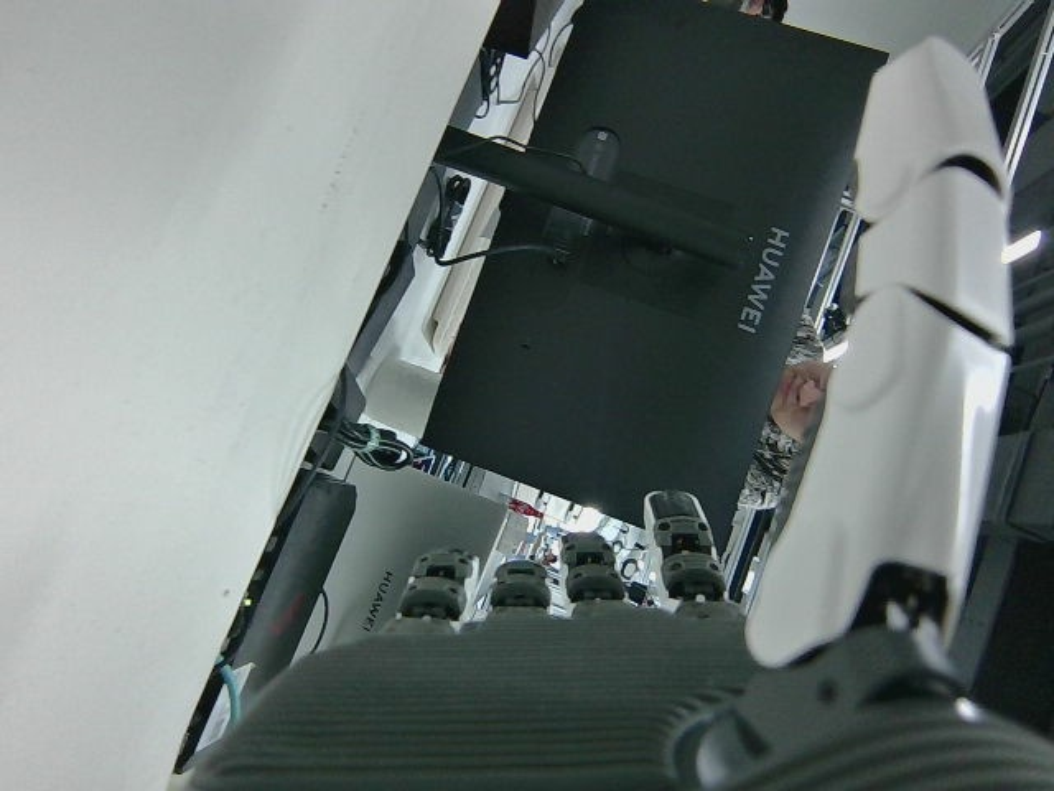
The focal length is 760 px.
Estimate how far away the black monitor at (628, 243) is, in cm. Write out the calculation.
Real span ≈ 31.3 cm
Edge pixels: (502, 201), (803, 303)
Apparent span = sqrt((803 - 502)^2 + (303 - 201)^2) = 318 px
Distance from the camera = focal length * real span / apparent span = 760 * 31.3 / 318 = 74.8 cm
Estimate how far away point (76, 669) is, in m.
0.36
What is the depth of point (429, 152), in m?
0.56
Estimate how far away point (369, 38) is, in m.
0.41
